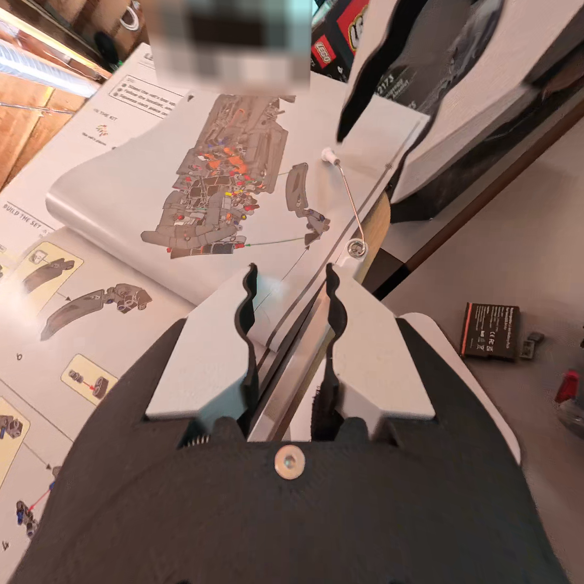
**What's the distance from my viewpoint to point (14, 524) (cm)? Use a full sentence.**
Measured from the camera, point (14, 524) is 12.9 centimetres away.

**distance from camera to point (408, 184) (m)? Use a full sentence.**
The estimated depth of point (408, 184) from the camera is 0.127 metres.

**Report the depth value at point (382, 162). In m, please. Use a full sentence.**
In camera coordinates, point (382, 162) has a depth of 0.191 metres.

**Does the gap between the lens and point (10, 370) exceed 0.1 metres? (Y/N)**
Y

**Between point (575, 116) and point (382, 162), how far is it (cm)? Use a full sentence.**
Going straight from point (382, 162) to point (575, 116) covers 29.4 centimetres.

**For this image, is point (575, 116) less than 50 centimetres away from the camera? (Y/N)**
Y

